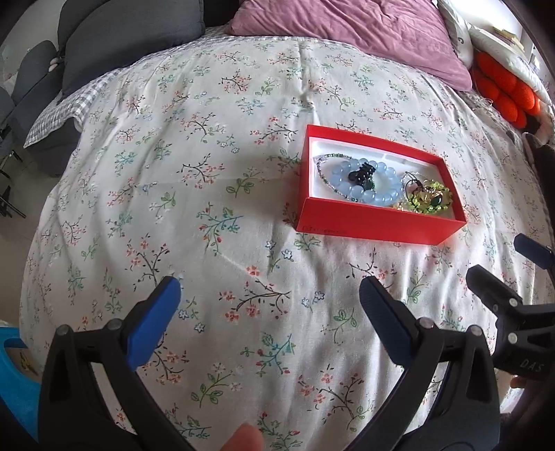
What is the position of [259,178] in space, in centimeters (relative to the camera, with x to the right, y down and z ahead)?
(-1.0, -4.2, 22.4)

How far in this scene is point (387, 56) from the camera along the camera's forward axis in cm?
40.4

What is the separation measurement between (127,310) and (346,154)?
0.888 ft

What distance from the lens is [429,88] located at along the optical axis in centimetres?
31.3

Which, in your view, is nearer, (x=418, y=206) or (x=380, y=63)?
(x=418, y=206)

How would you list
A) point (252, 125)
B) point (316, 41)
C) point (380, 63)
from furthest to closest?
point (316, 41) → point (380, 63) → point (252, 125)

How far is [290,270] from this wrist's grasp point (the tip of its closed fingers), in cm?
5.7

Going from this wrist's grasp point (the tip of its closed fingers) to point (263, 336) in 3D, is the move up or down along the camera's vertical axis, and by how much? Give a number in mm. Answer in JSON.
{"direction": "down", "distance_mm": 61}

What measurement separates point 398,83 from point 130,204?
0.51 m

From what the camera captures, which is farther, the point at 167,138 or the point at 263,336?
the point at 167,138

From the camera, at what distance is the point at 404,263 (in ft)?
0.60

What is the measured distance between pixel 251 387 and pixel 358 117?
0.36m

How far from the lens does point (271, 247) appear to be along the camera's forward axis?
0.19 metres

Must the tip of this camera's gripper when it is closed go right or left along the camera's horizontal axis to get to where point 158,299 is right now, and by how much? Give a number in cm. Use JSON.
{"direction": "left", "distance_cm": 5.0}

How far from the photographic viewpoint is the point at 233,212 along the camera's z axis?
0.677 ft

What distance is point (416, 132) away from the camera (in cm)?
27.5

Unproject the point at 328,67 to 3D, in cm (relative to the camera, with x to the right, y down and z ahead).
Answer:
(10.8, -27.2, 30.5)

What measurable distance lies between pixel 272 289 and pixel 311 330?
49 mm

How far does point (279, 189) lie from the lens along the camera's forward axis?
0.715 feet

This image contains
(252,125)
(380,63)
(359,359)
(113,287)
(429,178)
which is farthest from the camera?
(380,63)

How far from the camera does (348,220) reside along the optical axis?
6.85 inches

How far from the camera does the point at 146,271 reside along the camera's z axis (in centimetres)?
17.9

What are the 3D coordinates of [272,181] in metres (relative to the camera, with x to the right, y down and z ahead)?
(0.004, -0.039, 0.223)

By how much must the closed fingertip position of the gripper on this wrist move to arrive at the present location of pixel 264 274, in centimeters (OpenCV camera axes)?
(-0.4, 1.4, 5.1)

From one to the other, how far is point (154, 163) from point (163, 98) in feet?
0.62

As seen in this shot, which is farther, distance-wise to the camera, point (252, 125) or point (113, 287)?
point (252, 125)

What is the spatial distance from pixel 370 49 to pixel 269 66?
36.3 centimetres
